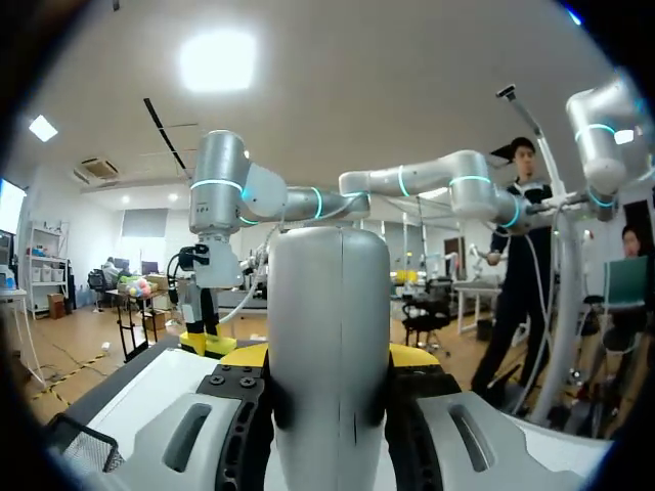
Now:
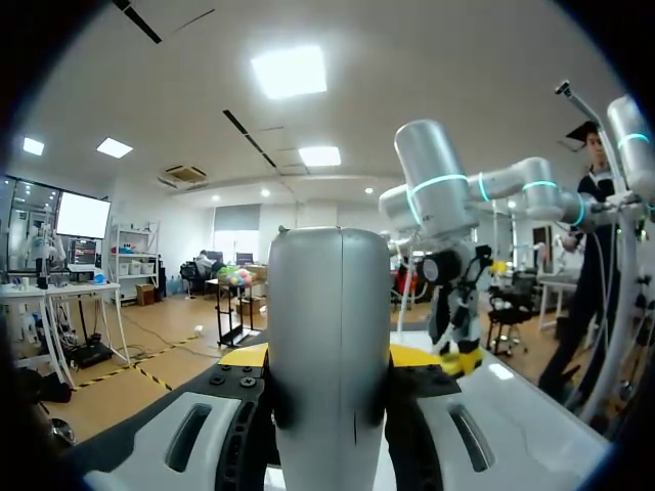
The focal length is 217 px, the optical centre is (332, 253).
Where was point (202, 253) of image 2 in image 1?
[109, 260]
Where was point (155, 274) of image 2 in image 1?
[64, 282]
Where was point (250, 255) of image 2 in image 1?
[155, 264]
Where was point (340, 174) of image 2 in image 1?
hidden
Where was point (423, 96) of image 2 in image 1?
[345, 103]
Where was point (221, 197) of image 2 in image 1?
[131, 199]
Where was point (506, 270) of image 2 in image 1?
[417, 279]
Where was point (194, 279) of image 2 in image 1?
[102, 290]
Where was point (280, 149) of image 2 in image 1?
[191, 149]
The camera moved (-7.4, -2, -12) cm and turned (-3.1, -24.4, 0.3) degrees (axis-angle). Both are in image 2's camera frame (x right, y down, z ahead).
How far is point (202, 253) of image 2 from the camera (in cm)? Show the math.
Same point in image 1: (109, 260)
Lens distortion: too large to triangulate
Depth by eye: about 463.4 cm
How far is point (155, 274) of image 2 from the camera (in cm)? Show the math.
Same point in image 1: (64, 282)
Lens distortion: too large to triangulate
Depth by eye: about 345.1 cm
